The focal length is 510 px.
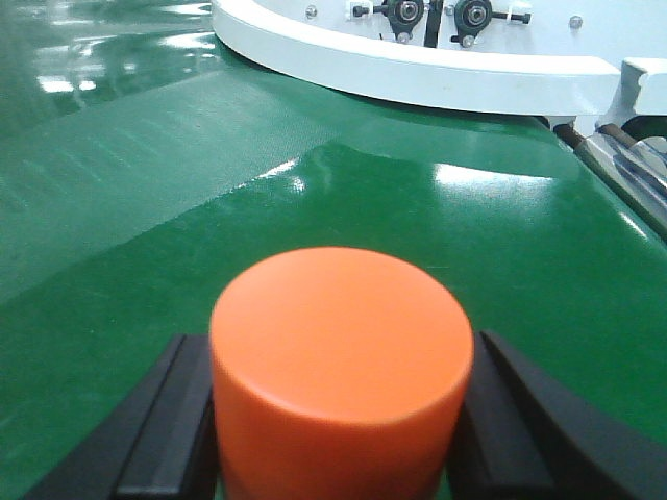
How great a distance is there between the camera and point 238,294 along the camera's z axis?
0.089 meters

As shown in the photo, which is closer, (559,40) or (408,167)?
(408,167)

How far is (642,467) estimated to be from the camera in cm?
6.4

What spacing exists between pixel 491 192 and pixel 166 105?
0.233 m

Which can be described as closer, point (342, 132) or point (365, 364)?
point (365, 364)

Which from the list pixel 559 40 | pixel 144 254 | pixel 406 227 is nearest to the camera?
pixel 144 254

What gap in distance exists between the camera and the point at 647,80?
0.348 meters

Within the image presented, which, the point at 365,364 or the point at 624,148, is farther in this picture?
the point at 624,148

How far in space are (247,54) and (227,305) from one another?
394 mm

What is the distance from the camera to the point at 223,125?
348mm

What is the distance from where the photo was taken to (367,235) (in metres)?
0.251

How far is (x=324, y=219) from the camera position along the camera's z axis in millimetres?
260

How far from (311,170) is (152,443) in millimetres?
236

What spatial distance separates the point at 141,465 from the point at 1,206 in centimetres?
23.0

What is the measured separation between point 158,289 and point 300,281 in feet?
0.444

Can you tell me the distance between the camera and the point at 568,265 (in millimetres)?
243

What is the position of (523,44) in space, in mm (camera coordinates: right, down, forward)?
(298, -296, 809)

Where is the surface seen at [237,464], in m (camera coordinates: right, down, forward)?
(-0.015, 0.037, 0.082)

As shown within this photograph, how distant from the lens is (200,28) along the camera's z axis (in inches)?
22.12

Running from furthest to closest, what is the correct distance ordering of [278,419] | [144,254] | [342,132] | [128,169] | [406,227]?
[342,132] → [128,169] → [406,227] → [144,254] → [278,419]

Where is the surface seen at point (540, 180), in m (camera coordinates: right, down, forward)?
(0.126, -0.032, 0.313)

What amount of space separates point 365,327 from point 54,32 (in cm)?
55.3

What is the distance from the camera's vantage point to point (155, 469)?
0.241 feet
